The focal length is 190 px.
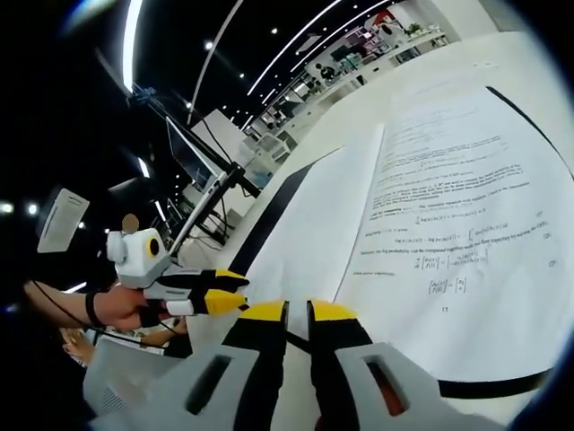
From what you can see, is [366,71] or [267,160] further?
[267,160]

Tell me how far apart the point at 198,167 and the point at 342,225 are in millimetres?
502

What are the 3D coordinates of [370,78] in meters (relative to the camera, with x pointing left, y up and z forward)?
(-0.867, 1.604, 1.587)

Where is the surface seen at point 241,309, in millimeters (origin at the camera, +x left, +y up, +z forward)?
(68, -116, 220)

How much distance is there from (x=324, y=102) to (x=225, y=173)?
2472 mm

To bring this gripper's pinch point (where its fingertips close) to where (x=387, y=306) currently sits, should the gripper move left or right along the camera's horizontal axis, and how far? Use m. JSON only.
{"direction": "right", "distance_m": 0.048}

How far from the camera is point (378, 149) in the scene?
0.696ft

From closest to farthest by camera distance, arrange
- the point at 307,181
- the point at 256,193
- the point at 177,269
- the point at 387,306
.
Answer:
the point at 387,306
the point at 177,269
the point at 307,181
the point at 256,193

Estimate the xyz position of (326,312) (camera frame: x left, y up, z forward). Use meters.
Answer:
(-0.018, -0.051, 0.095)

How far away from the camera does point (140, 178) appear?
4.371 ft

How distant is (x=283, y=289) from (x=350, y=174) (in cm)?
15.9

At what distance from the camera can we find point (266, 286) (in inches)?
7.98

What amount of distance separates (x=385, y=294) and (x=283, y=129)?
3.254 metres

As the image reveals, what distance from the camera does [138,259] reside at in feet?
0.542

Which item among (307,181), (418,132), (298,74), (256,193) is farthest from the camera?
(298,74)

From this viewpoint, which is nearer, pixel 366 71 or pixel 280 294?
pixel 280 294

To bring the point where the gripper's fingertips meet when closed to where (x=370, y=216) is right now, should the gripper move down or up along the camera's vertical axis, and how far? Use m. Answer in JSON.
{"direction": "up", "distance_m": 0.064}

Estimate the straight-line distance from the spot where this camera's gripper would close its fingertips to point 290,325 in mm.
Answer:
26

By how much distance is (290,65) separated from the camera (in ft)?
14.338

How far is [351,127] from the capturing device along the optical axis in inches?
15.36

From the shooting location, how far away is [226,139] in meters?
4.159

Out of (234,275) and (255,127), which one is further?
(255,127)

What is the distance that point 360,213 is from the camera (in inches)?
6.46

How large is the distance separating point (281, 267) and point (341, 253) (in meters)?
0.084

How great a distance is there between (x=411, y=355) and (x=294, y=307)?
4.11 inches

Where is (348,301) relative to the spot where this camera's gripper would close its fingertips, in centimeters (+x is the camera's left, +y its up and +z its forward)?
(-3.1, 0.9, -1.3)

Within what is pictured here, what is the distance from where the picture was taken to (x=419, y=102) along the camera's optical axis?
22.4 cm
